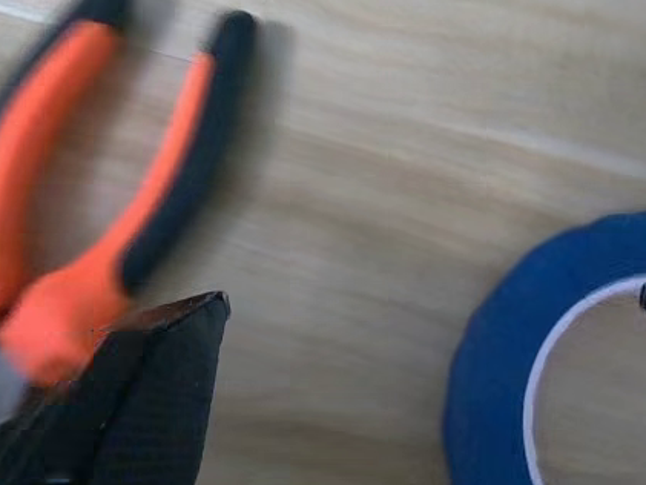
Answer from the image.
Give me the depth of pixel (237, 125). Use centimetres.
16.1 cm
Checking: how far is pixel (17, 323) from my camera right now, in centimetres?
13.2 cm
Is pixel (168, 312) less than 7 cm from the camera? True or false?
false
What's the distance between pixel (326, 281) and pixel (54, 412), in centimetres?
8.9 cm
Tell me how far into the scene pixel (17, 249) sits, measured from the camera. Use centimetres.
14.4 cm
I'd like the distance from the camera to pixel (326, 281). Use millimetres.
150 mm
